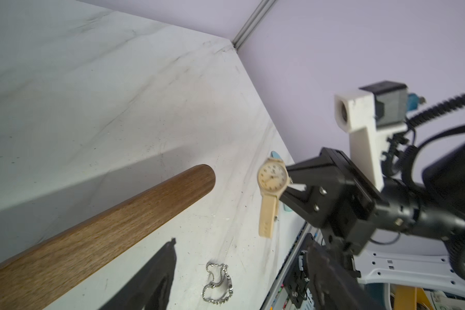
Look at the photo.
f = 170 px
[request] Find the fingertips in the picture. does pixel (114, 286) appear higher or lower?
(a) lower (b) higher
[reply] a
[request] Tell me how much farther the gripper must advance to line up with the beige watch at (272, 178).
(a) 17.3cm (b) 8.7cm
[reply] b
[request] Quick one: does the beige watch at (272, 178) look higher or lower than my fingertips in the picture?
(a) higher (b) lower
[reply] a
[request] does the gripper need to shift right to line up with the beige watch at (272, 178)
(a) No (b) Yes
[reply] b
